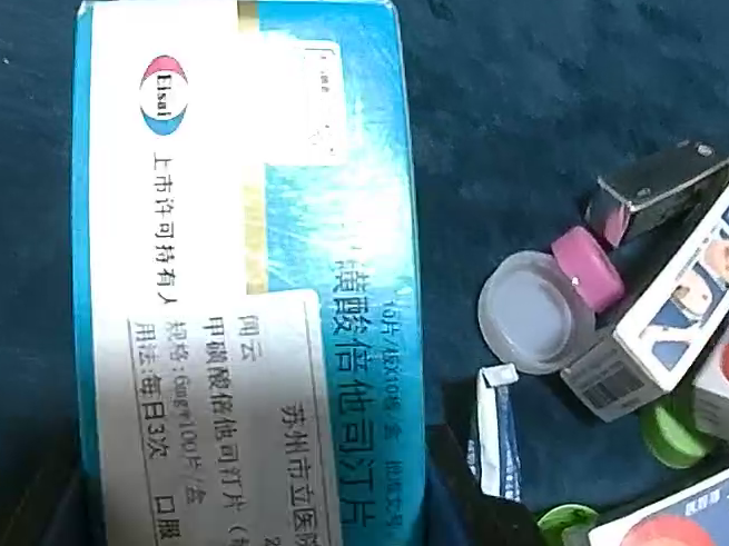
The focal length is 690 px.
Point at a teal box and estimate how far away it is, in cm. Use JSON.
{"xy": [240, 149], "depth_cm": 9.8}
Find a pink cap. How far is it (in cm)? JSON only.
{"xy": [580, 255], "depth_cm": 20.9}
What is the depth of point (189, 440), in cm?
9.7
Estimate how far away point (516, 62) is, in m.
0.275
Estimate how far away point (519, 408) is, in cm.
20.6
